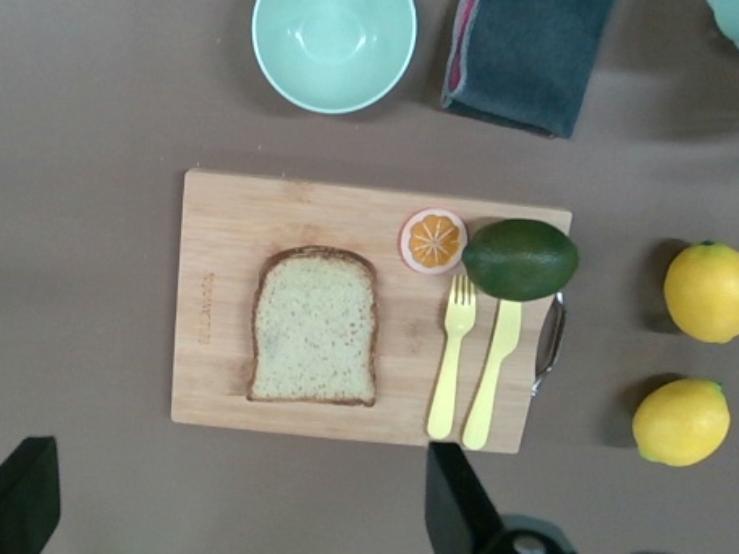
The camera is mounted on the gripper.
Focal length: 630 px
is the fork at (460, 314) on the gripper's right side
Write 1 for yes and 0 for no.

1

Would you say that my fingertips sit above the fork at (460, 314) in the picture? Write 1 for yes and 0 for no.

0.

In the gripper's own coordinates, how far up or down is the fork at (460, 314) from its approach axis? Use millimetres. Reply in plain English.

The up/down move of the end effector in its own frame that lines it up with the fork at (460, 314) is 57 millimetres down.

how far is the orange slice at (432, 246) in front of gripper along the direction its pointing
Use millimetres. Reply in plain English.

The approach depth from the fingertips to the orange slice at (432, 246) is about 368 millimetres.

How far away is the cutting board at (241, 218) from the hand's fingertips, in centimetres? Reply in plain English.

The cutting board at (241, 218) lies roughly 37.5 centimetres from the fingertips.

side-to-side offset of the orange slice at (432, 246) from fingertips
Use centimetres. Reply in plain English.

To line the gripper up with the orange slice at (432, 246), it needs to move 13.5 centimetres right.

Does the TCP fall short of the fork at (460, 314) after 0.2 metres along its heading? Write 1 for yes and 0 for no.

1

